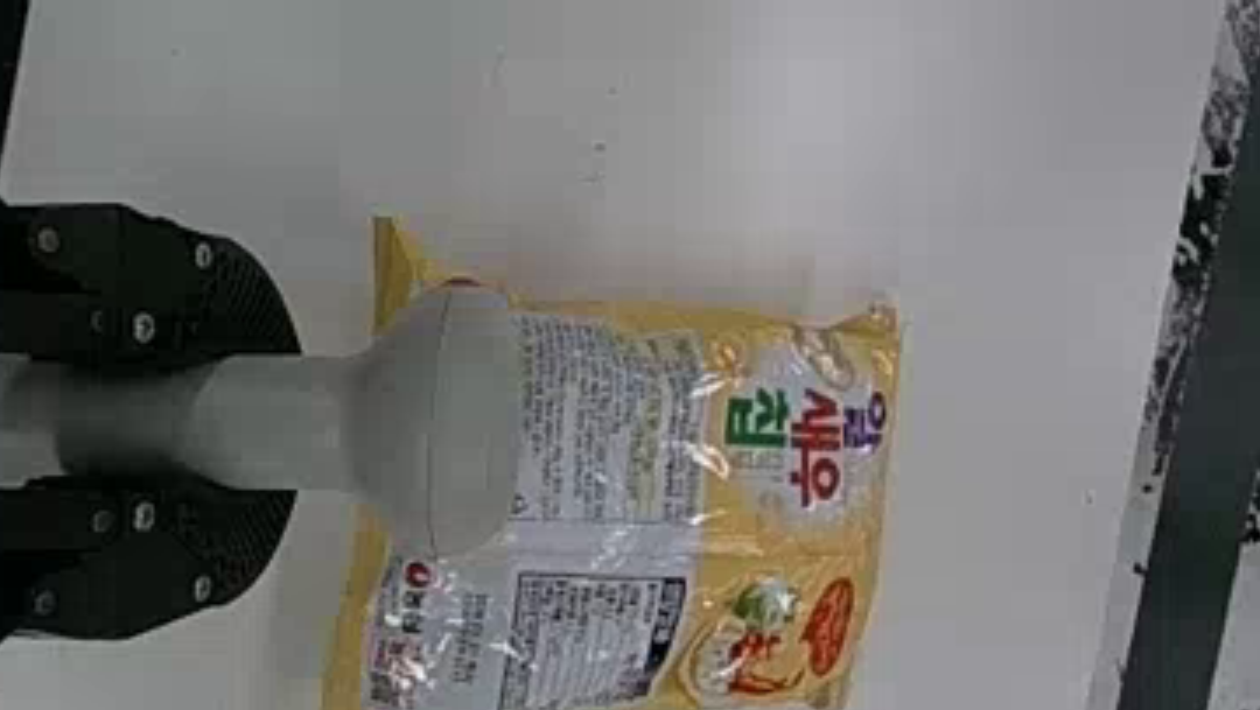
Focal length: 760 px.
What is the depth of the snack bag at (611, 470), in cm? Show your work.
Physical size ~ 15.1 cm
Opposite edges: (606, 707), (616, 305)
Size in pixels = sqrt((616 - 606)**2 + (707 - 305)**2) = 402 px
Depth = focal length * physical size / size in pixels = 760 * 15.1 / 402 = 28.5 cm
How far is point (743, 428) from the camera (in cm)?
28.0
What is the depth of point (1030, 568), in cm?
43.6
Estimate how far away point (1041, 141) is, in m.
0.414
